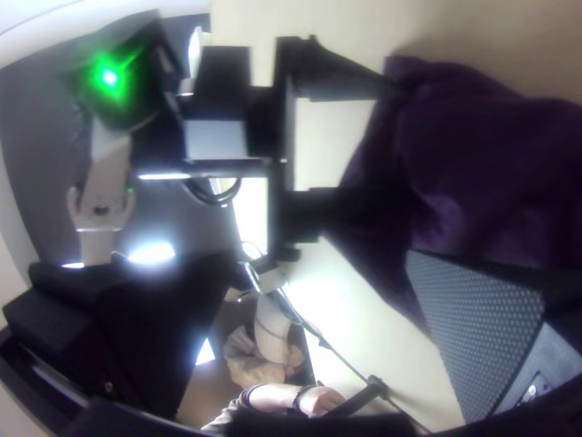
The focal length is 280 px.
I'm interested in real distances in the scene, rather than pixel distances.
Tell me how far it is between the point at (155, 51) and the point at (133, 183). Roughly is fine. 93 mm
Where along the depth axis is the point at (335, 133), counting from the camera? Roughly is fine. 293 mm
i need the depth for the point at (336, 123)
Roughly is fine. 285 mm
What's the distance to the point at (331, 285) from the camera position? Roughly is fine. 428 mm
